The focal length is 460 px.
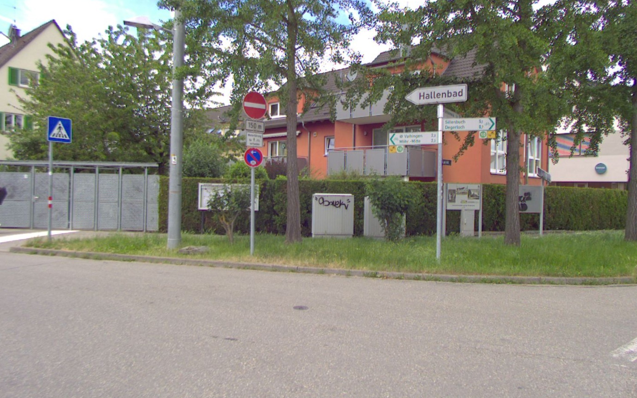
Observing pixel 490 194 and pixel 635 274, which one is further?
pixel 490 194

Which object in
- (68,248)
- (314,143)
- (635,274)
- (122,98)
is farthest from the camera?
(314,143)

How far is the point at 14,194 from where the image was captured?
15.2 metres

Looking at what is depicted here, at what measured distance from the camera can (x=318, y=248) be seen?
9745mm

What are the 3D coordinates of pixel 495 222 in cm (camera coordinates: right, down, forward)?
(682, 85, 1774)

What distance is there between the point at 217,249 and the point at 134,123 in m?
11.5

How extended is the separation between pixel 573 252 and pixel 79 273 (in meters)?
9.64

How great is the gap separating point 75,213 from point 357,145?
1212 centimetres

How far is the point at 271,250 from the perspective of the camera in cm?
996

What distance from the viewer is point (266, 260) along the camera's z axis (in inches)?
366

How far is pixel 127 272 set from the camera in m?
8.43

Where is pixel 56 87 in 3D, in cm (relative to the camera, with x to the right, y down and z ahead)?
(-1085, -442, 1869)

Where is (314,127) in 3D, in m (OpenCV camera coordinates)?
(-0.22, -4.32, 28.82)

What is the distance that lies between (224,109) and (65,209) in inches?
316

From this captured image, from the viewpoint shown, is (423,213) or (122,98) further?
(122,98)

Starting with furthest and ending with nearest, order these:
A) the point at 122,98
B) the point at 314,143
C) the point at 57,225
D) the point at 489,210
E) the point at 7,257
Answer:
the point at 314,143, the point at 122,98, the point at 489,210, the point at 57,225, the point at 7,257

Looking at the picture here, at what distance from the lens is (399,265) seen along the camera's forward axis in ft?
29.2

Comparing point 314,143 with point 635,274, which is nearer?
point 635,274

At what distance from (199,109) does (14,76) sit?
16.4 meters

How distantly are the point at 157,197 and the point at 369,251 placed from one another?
8.44 meters

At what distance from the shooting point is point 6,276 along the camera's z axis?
780cm

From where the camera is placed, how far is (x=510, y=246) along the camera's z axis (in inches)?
400

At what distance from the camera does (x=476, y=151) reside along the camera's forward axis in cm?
2012
